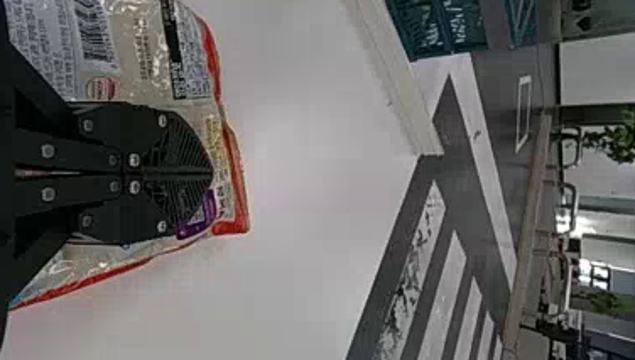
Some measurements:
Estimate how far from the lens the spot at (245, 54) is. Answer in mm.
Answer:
326mm
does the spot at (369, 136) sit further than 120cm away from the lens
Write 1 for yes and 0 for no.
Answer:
0
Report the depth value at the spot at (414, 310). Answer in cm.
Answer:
262.2cm
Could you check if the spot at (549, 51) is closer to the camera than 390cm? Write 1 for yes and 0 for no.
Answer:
0
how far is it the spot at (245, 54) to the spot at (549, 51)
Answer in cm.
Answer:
956.0cm
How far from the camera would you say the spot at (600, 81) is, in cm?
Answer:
820.5cm
